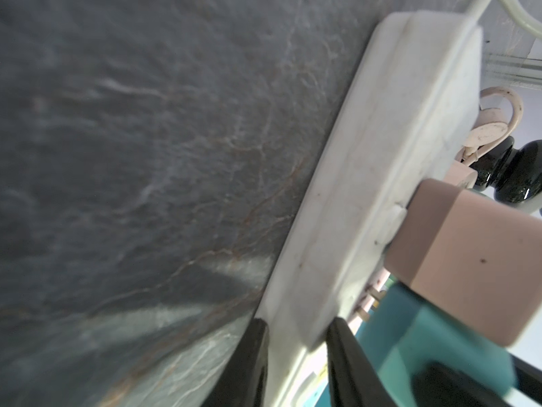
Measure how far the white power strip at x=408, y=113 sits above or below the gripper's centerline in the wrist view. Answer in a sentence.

In the wrist camera image, the vertical offset of the white power strip at x=408, y=113 from the gripper's pointing line is 8 cm up.

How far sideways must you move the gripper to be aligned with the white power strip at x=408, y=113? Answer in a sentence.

The side offset from the fingertips to the white power strip at x=408, y=113 works out to 3 cm to the right.

